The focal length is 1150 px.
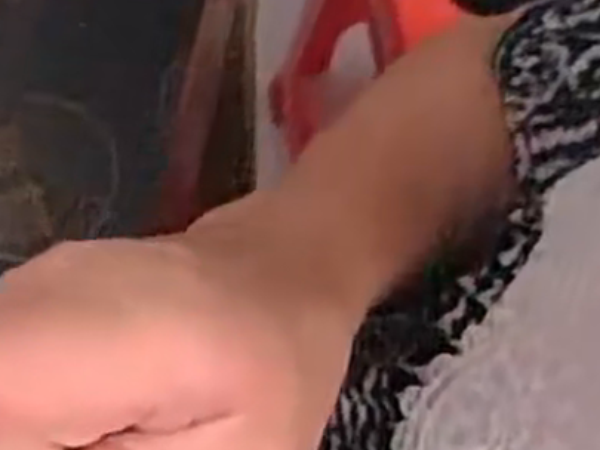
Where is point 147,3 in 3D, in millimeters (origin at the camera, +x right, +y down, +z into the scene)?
(-58, -85, 438)

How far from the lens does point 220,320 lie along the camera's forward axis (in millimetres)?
220

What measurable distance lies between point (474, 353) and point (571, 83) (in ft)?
0.331

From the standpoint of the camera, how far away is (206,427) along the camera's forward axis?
0.743 feet

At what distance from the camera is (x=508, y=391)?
0.290m

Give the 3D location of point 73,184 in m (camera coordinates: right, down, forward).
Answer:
(-0.081, -0.015, 0.410)

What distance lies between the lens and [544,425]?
27.6 centimetres

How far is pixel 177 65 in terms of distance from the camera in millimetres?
432

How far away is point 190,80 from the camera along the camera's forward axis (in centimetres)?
43.0

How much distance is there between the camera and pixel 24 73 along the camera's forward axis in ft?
1.386

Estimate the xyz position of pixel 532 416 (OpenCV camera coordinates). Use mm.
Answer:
(55, 46, 280)

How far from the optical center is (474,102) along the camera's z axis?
39.6 cm

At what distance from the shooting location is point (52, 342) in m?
0.195

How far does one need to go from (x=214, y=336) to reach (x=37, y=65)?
0.235 m
